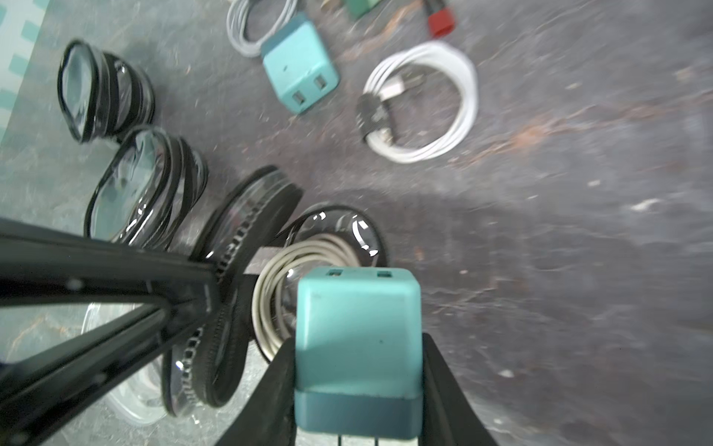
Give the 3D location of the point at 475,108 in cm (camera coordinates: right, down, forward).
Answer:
(6.6, -5.9, 13.9)

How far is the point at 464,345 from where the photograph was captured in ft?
0.43

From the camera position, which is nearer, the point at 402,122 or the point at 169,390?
the point at 169,390

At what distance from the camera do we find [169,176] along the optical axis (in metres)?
0.18

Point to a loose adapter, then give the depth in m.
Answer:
[300,69], 0.158 m

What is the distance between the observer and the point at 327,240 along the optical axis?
6.07 inches

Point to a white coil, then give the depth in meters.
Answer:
(421, 104), 0.156 meters

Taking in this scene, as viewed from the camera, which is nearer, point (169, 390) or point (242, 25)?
point (169, 390)

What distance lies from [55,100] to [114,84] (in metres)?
0.20

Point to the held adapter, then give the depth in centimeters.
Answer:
(356, 309), 8.0 centimeters

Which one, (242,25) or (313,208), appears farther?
(242,25)

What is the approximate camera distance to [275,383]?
79 millimetres

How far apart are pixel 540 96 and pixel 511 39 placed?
0.124 ft

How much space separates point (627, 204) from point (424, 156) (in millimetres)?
94

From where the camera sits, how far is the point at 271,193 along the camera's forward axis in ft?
0.30

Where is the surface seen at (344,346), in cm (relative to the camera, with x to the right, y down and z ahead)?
(-0.4, 3.6, 8.0)

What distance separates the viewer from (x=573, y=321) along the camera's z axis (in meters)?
0.12

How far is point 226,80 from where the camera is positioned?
0.709 ft

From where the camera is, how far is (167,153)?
176 mm

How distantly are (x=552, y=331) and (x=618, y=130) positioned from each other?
0.10 meters
